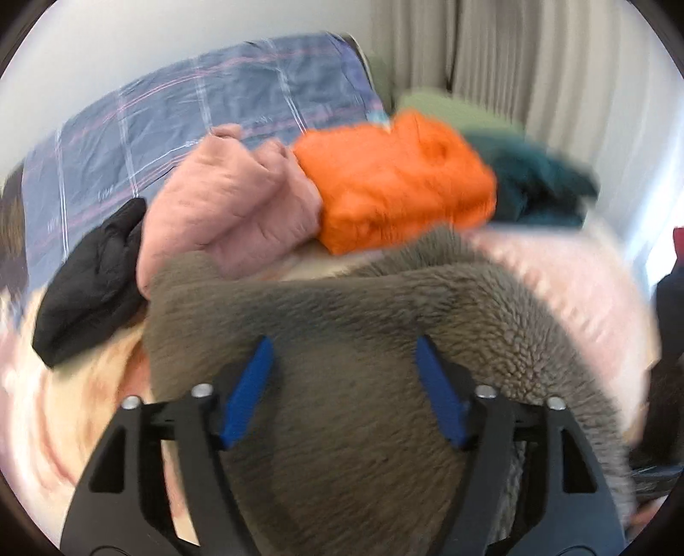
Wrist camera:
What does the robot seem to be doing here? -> Handling or sorting clothes on a bed
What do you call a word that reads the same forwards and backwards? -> A word that reads the same both ways is called a palindrome.
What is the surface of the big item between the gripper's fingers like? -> It looks soft and fuzzy, like fleece.
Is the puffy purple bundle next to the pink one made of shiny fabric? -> The puffy bundle next to the pink one is orange, not purple.
camera to the spot at <539, 188> distance pls -> 0.275 m
